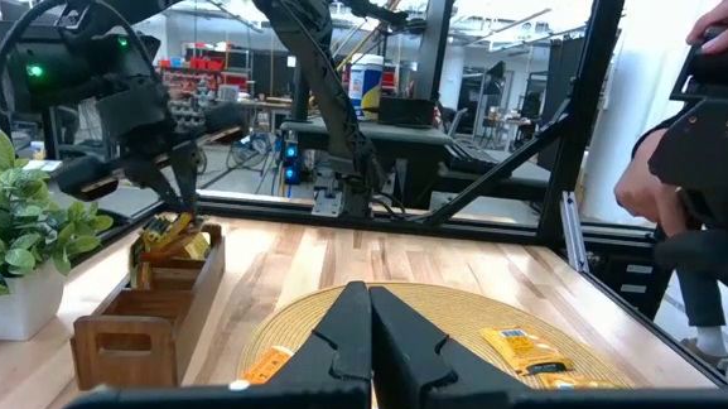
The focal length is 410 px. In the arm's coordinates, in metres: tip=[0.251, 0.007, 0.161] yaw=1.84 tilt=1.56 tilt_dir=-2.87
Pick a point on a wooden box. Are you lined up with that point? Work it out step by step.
Wooden box: pixel (134, 341)
Where the gripper would land if it went straight down: below the picture
Gap right in the picture ~ -0.158 m
Gap up in the picture ~ 0.174 m
Picture right, in the arm's axes = (cos(yaw), sin(yaw)) = (cos(1.84), sin(1.84)) = (-0.266, 0.964)
Picture up, in the arm's axes = (-sin(yaw), cos(yaw)) = (-0.964, -0.266)
Move = gap right * picture right + gap up * picture up = -0.158 * (-0.266, 0.964) + 0.174 * (-0.964, -0.266) = (-0.126, -0.199) m
New position = tip + move = (0.251, 0.007) + (-0.126, -0.199) = (0.125, -0.192) m
Distance to move = sqrt((-0.126)**2 + (-0.199)**2) = 0.236 m
Lined up (within 0.02 m)? 0.236 >= 0.02, so no
